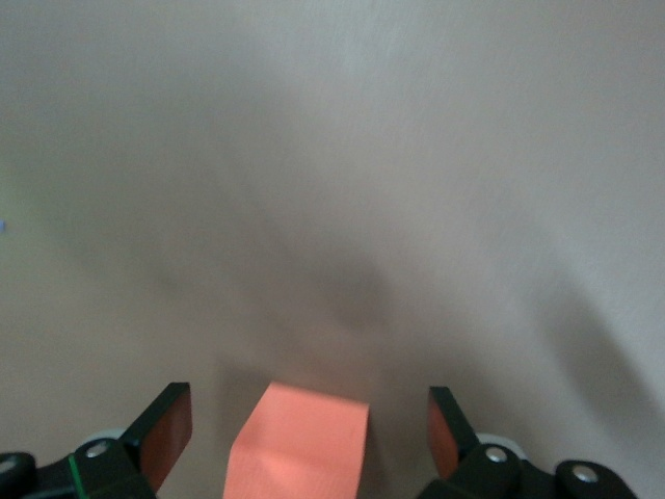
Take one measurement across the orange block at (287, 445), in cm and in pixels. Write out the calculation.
True size ≈ 6.0 cm
Edge pixels: (235, 438), (363, 457)
Size in the image = √((363 − 235)² + (457 − 438)²) = 129 px
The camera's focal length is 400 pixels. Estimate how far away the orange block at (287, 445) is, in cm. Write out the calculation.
Distance = focal length × true size ÷ size in the image = 400 × 6.0 ÷ 129 = 18.6 cm
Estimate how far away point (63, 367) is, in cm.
25.4
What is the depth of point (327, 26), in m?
0.211
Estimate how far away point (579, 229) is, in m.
0.206
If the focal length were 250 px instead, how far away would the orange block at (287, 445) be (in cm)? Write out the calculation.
Distance = focal length × true size ÷ size in the image = 250 × 6.0 ÷ 129 = 11.6 cm
